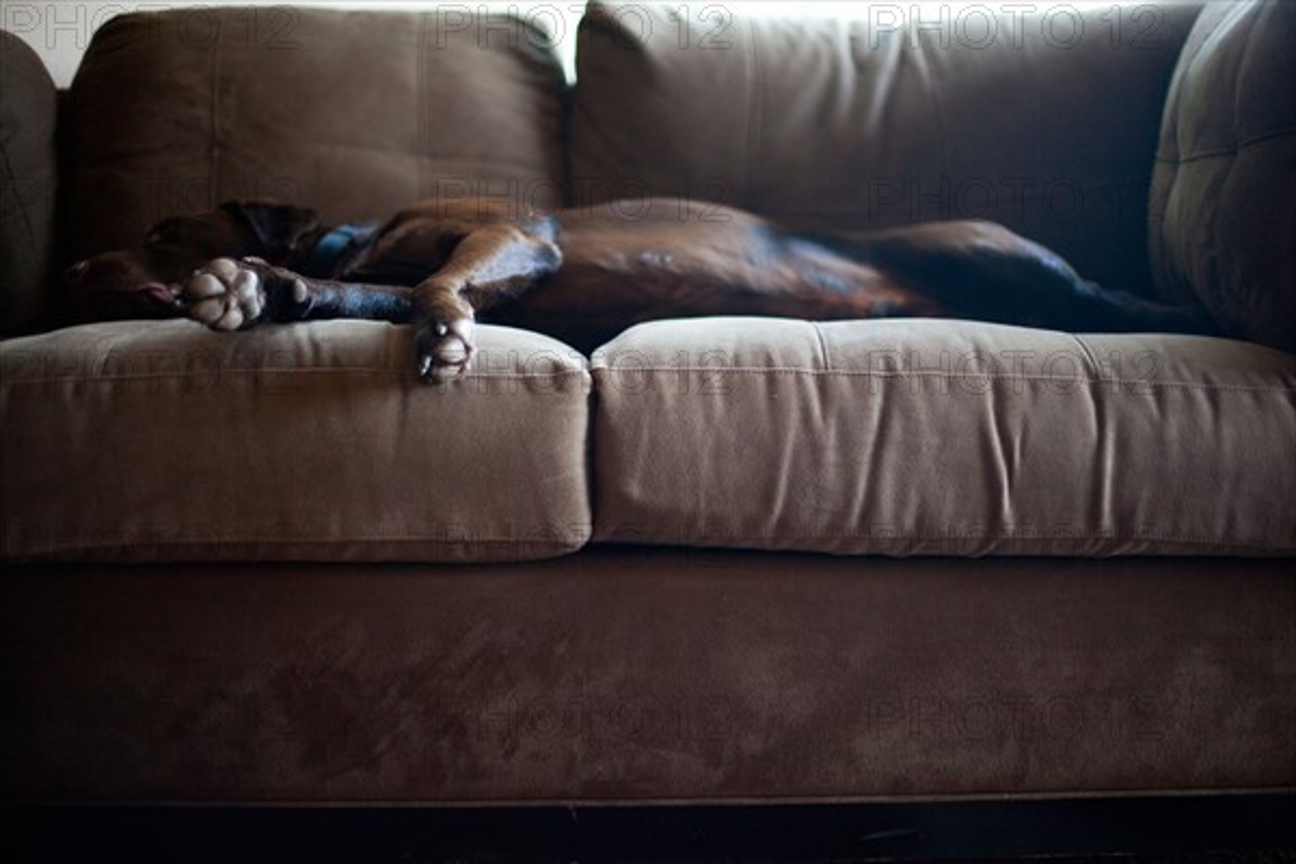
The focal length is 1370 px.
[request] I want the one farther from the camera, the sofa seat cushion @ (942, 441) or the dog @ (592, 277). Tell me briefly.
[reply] The dog is further away.
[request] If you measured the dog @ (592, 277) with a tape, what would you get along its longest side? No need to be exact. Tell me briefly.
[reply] Probably 1.4 metres.
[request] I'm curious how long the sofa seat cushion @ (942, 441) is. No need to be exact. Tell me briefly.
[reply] 0.6 metres end to end.
